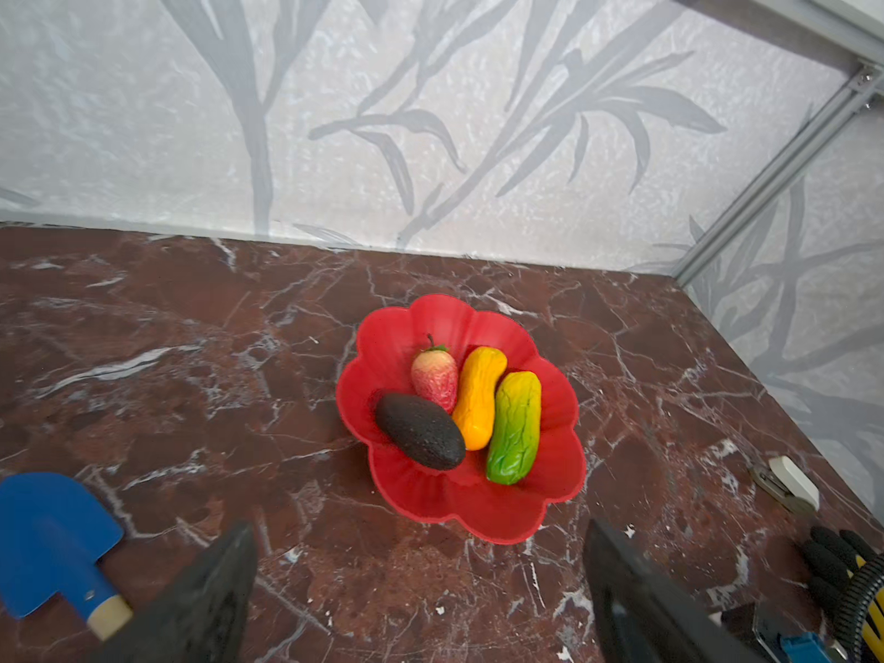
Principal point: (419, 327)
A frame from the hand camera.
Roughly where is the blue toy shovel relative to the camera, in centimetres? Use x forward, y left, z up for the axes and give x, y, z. (25.8, 25.9, -13.1)
